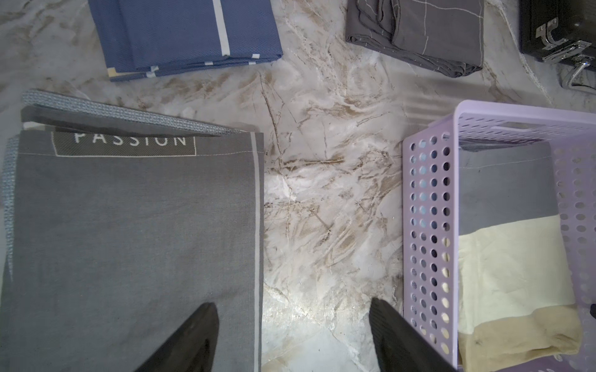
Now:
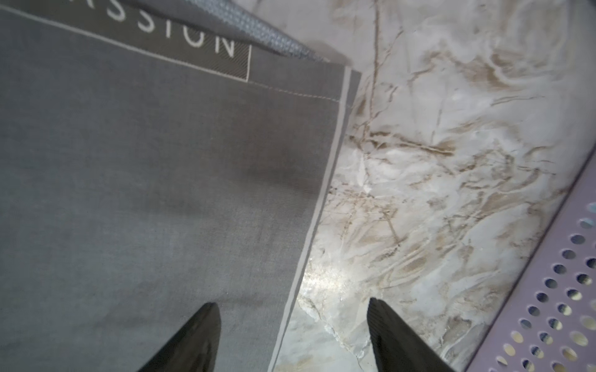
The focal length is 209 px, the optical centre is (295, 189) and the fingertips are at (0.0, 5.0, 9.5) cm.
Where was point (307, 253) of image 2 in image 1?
[260, 249]
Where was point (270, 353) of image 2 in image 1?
[252, 333]
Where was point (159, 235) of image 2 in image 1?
[157, 262]
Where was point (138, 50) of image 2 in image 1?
[131, 156]
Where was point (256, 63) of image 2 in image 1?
[199, 144]
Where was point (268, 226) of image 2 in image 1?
[228, 237]
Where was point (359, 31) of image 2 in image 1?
[258, 110]
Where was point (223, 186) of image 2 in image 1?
[193, 218]
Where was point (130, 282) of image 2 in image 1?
[142, 303]
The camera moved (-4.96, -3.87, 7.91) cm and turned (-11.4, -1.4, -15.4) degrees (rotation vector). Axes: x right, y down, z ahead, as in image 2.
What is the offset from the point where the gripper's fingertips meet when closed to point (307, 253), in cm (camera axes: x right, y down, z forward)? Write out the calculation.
Match in image 1: (260, 249)
Lens distortion: small
With the camera's turn undone = (260, 249) rotated by (11.4, 1.4, 15.4) degrees = (258, 196)
Shift in y = 196 - 253 = -57 px
Pixels from centre = 196 - 189 = 7 px
Depth = (focal length * move down - pixels from centre * move ahead) / shift = (209 * (-3.87) - 7 * 7.91) / (-57) = (-808.83 - 55.37) / (-57) = -864.2 / (-57) = 15.2 cm
Right of the camera ≈ 0.9 cm
Down from the camera ≈ 4.4 cm
From the fingertips = (right, down, depth) - fingertips = (0.9, 4.4, 15.2) - (0.0, 5.0, 9.5) = (0.9, -0.6, 5.7) cm
If I closed now, would that point be between the fingertips? no
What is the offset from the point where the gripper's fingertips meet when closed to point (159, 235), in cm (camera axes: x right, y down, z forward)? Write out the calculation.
Match in image 1: (157, 262)
Lens distortion: small
With the camera's turn undone = (157, 262) rotated by (11.4, 1.4, 15.4) degrees = (160, 181)
Shift in y = 181 - 235 = -54 px
Pixels from centre = 181 - 189 = -8 px
Depth = (focal length * move down - pixels from centre * move ahead) / shift = (209 * (-3.87) - (-8) * 7.91) / (-54) = (-808.83 - (-63.28)) / (-54) = -745.55 / (-54) = 13.8 cm
Right of the camera = (x - centre x) * depth / focal length = (159 - 295) * 13.8 / 209 = -9.0 cm
Down from the camera = (y - centre y) * depth / focal length = (235 - 189) * 13.8 / 209 = 3.0 cm
From the fingertips = (right, down, depth) - fingertips = (-9.0, 3.0, 13.8) - (0.0, 5.0, 9.5) = (-9.0, -2.0, 4.3) cm
If I closed now, would that point be between the fingertips? no
